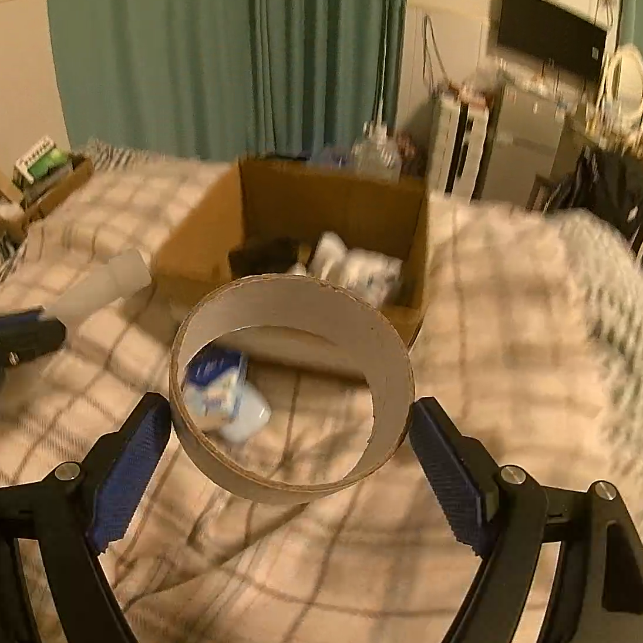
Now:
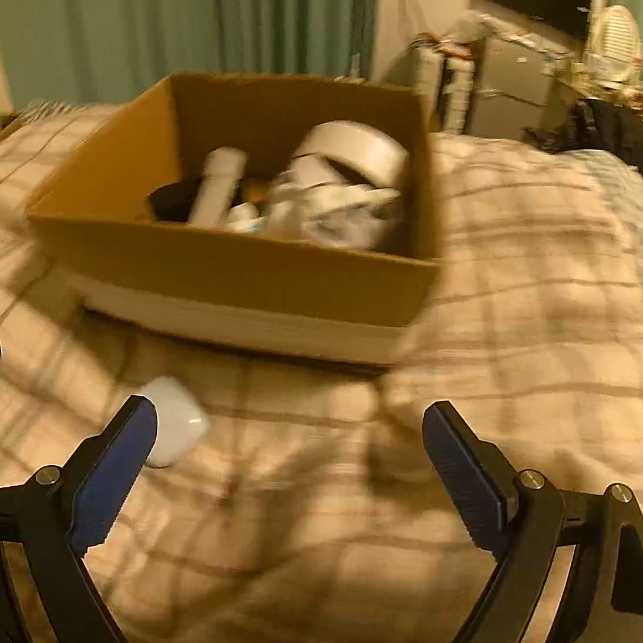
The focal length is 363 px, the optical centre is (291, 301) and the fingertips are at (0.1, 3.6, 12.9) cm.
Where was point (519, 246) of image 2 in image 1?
[493, 298]
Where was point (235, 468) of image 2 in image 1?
[288, 444]
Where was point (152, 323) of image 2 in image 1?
[235, 345]
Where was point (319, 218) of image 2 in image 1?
[348, 278]
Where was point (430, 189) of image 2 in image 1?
[422, 267]
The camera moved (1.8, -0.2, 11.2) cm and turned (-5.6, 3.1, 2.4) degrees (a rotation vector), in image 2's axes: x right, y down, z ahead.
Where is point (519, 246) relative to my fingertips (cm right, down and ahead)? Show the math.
Match in image 1: (493, 298)
Lens distortion: too large to triangulate
Depth by eye ≈ 23.0 cm
Right of the camera ≈ 17.0 cm
Down from the camera ≈ -4.1 cm
From the fingertips = (right, down, depth) - fingertips = (17.0, -4.1, 23.0) - (0.1, 3.6, 12.9) = (16.9, -7.7, 10.1) cm
Between the fingers? no
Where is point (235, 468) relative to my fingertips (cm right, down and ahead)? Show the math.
Match in image 1: (288, 444)
Lens distortion: noticeable, but triangulation still works here
With the camera's turn undone = (288, 444) rotated by (5.6, -3.1, -2.4) degrees = (274, 405)
Disparity in y = 405 - 468 = -63 px
Pixels from centre = 405 - 301 = 104 px
Depth = (focal length · move down - pixels from centre · move ahead) / disparity = (363 · (-0.2) - 104 · 11.2) / (-63) = (-72.6 - 1164.8) / (-63) = -1237.4 / (-63) = 19.6 cm
Right of the camera ≈ -3.3 cm
Down from the camera ≈ 9.9 cm
From the fingertips = (right, down, depth) - fingertips = (-3.3, 9.9, 19.6) - (0.1, 3.6, 12.9) = (-3.4, 6.3, 6.7) cm
Between the fingers? no
